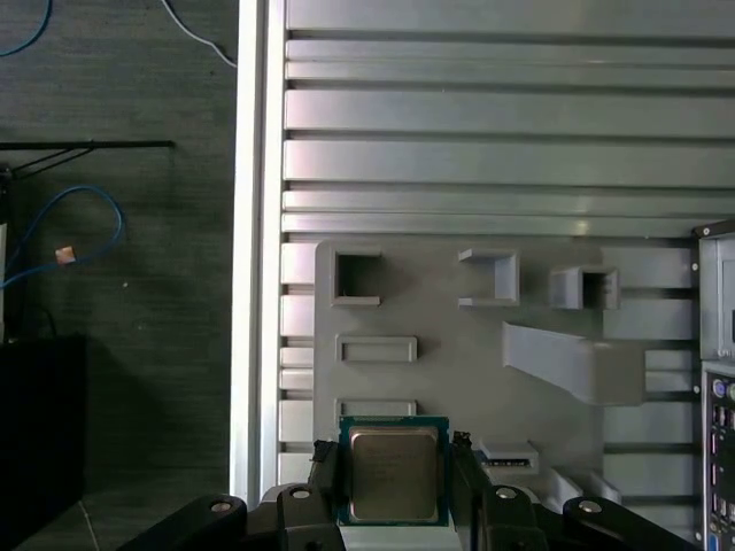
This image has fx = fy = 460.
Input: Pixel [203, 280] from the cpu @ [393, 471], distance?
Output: 1.137 m
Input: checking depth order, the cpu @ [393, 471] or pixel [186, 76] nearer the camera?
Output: The cpu @ [393, 471]
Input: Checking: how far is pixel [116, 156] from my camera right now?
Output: 1.212 m
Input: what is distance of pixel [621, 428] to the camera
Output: 0.346 m
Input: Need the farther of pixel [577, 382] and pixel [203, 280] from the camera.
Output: Pixel [203, 280]
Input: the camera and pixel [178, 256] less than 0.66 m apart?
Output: No
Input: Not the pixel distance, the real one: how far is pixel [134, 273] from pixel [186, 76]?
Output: 0.548 m
